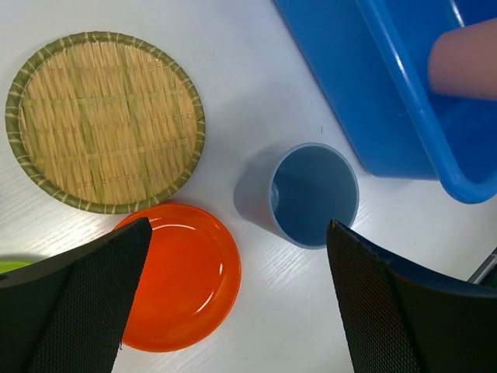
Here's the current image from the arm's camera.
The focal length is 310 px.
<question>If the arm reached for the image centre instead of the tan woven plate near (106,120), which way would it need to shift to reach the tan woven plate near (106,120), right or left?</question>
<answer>Left</answer>
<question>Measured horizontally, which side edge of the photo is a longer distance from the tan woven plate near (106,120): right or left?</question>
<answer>Right</answer>
